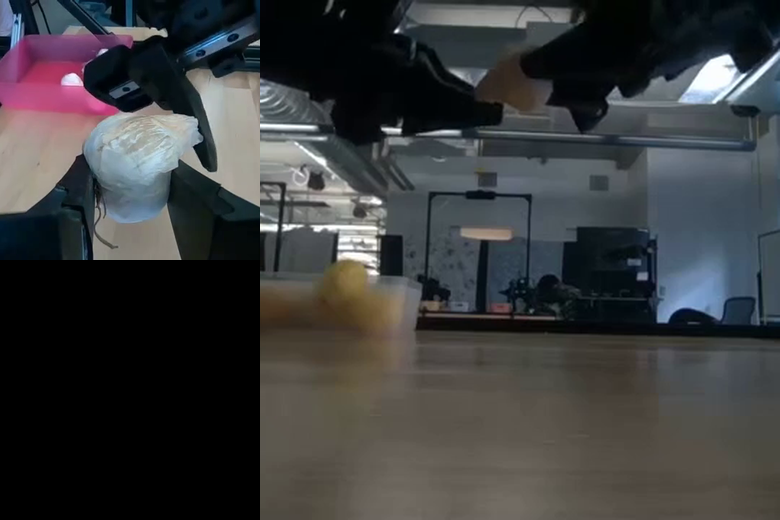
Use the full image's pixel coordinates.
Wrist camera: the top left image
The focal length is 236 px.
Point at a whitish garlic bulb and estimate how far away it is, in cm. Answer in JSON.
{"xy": [138, 162], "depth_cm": 8.4}
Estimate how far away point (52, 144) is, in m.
0.387
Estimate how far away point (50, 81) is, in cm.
51.1
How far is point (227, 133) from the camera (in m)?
0.369
